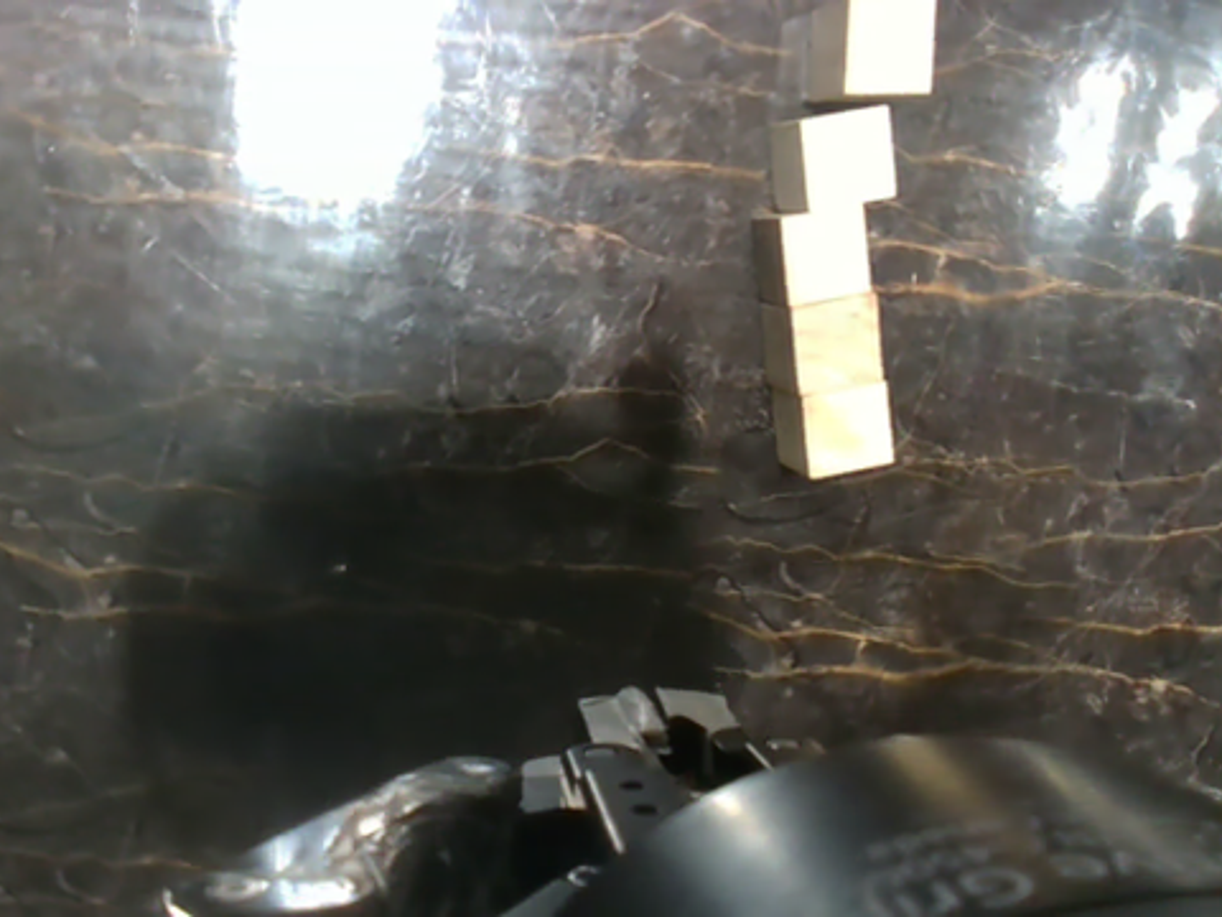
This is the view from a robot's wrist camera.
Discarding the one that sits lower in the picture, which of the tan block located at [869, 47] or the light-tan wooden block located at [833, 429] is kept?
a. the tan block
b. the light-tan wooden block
a.
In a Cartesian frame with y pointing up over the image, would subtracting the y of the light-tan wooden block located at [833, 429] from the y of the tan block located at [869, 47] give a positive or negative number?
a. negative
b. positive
b.
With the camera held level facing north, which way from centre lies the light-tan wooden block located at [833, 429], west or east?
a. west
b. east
b.
